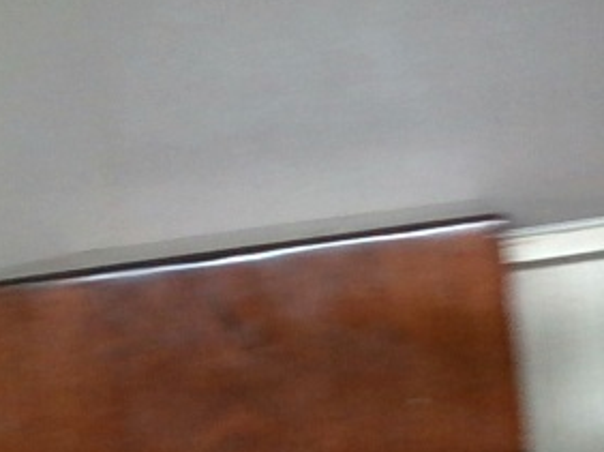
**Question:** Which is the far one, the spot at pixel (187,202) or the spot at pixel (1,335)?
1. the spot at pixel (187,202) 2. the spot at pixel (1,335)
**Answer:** 1

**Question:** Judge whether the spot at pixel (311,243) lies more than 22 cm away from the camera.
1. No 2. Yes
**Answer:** 2

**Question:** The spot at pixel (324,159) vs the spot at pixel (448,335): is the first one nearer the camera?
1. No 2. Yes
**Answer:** 1

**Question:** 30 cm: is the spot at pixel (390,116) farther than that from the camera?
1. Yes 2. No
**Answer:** 1

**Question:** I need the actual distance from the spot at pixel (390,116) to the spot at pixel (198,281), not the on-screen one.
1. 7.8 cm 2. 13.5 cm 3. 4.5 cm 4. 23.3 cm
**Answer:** 4

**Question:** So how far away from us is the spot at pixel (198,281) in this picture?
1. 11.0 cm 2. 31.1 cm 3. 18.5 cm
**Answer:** 2

